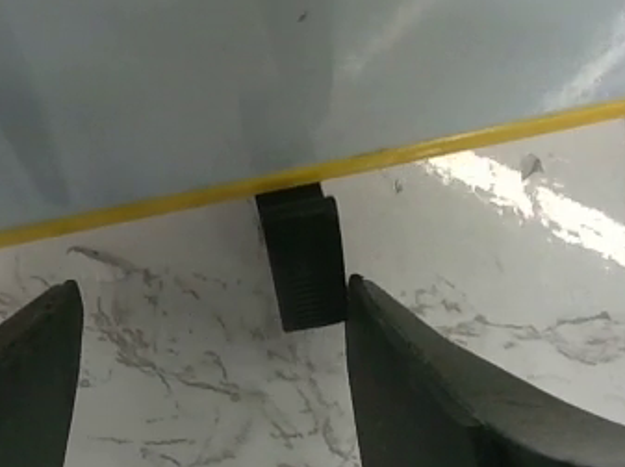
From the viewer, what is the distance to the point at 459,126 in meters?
0.159

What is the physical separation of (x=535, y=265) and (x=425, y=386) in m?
0.075

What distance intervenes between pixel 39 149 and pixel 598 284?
4.88 inches

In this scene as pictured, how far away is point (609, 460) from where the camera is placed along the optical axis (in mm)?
70

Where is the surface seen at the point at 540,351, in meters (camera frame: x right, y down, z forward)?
(0.048, 0.025, 0.164)

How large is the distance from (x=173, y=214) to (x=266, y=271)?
0.078ft

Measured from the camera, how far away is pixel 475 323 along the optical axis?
0.535 feet

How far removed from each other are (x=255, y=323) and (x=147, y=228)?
31 millimetres

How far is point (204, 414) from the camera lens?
6.34 inches

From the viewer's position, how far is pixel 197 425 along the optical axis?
16.1 centimetres

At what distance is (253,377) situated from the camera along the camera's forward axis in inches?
6.34

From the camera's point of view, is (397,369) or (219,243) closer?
(397,369)

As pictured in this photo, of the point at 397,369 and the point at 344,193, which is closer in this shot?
the point at 397,369

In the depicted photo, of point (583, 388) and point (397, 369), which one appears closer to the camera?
point (397, 369)

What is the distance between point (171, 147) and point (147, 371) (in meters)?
0.050

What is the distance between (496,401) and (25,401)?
2.52 inches

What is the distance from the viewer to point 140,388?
0.524 feet

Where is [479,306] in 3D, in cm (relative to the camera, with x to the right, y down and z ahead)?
(3.5, 1.6, 16.3)

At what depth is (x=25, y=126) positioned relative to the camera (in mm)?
152

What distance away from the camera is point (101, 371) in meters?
0.159

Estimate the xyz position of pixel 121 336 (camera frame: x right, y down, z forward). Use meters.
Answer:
(-0.042, 0.023, 0.158)
